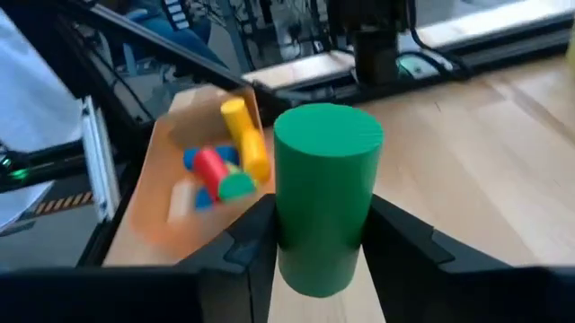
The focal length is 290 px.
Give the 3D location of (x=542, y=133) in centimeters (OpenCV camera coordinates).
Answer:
(24.8, -2.8, 28.3)

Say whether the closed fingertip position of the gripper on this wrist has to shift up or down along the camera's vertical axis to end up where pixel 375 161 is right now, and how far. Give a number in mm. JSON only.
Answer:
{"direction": "up", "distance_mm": 19}

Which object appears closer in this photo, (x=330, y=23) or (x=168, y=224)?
(x=168, y=224)

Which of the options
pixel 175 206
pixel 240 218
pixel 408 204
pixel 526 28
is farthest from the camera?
pixel 526 28

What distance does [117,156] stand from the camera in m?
0.394

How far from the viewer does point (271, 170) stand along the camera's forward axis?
0.323m

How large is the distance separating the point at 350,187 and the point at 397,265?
2.2cm

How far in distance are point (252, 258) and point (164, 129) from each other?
33.4 centimetres

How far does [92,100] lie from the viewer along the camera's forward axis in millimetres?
354

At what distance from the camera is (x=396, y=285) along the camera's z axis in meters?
0.074

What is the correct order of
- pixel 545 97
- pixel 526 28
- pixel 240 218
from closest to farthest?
pixel 240 218 < pixel 545 97 < pixel 526 28

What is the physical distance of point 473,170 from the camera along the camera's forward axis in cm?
26.9

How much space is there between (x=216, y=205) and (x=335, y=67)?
0.318m

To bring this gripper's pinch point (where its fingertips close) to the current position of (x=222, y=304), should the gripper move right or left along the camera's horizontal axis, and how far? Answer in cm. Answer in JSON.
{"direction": "left", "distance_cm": 2.1}

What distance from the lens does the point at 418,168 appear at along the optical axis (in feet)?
0.939

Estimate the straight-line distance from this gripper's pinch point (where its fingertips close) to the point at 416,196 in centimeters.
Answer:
18.6

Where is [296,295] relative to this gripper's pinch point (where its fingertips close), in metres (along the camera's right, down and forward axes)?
(-0.004, 0.083, 0.113)

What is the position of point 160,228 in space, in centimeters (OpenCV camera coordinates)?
(-10.5, 5.4, 23.9)

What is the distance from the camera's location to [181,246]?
254mm

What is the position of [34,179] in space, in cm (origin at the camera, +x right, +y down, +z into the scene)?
(-33.8, 2.4, 38.6)

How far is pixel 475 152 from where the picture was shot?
11.17 inches

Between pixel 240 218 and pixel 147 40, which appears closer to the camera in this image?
pixel 240 218

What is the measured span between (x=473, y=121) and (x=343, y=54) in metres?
0.241

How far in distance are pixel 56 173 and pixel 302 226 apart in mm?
432

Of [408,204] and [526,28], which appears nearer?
[408,204]

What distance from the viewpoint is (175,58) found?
12.78 inches
